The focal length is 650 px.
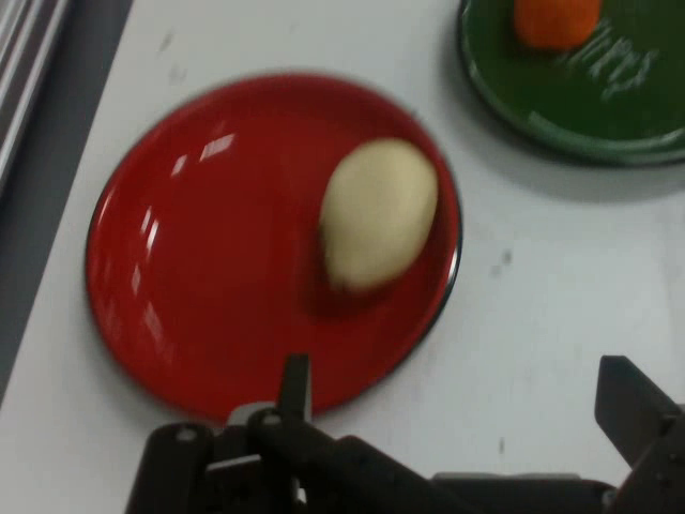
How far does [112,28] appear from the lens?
1.827ft

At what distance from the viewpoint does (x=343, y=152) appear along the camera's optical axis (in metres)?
0.461

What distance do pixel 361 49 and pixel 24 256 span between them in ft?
0.979

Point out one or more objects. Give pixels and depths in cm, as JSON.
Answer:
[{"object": "fruit", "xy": [554, 18], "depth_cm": 46.2}, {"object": "potato", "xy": [378, 213], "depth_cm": 38.1}, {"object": "red bowl", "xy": [203, 246], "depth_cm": 45.0}, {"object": "plate", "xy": [598, 101], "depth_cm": 45.7}]

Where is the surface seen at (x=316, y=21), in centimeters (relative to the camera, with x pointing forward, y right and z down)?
(52.2, -2.2, -18.8)

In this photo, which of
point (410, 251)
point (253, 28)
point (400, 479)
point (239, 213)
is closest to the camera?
point (400, 479)

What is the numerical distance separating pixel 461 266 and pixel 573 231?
7.5 cm

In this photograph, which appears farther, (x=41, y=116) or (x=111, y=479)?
(x=41, y=116)

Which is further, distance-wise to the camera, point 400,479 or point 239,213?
point 239,213

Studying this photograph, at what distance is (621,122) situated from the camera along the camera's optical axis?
44.5 centimetres

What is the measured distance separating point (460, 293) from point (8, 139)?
363mm

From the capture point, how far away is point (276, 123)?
0.480m

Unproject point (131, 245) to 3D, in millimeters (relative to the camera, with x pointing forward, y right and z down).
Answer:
(446, -146, -7)

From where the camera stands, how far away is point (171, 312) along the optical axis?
42.8 centimetres

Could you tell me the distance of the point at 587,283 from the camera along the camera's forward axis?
0.409m

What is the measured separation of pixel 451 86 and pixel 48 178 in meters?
0.317

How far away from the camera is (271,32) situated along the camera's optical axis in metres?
0.524

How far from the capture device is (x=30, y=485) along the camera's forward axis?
1.327 ft
